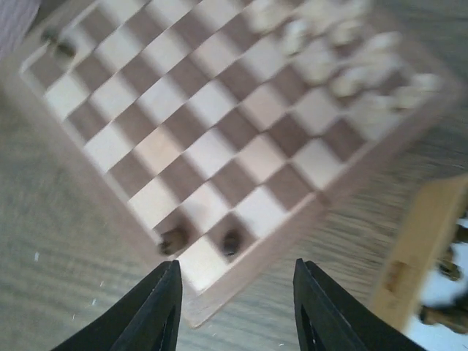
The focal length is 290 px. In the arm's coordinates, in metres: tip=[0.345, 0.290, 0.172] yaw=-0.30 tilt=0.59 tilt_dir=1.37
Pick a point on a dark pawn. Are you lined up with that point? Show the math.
Dark pawn: at (176, 238)
Spot straight below the gripper: (248, 243)
Gap right in the image ≈ -0.051 m
Gap up in the image ≈ 0.005 m
Image right, in the arm's axes = (cos(yaw), sin(yaw)) = (cos(-0.30), sin(-0.30)) = (0.955, -0.296)
Image up, in the arm's axes = (-sin(yaw), cos(yaw)) = (0.296, 0.955)
Move = gap right * image right + gap up * image up = -0.051 * (0.955, -0.296) + 0.005 * (0.296, 0.955) = (-0.047, 0.020) m
Target = tip + move = (0.345, 0.290) + (-0.047, 0.020) = (0.298, 0.310) m
Length of the move = sqrt((-0.047)^2 + 0.020^2) = 0.051 m
Lined up (within 0.02 m)? 0.051 >= 0.02, so no
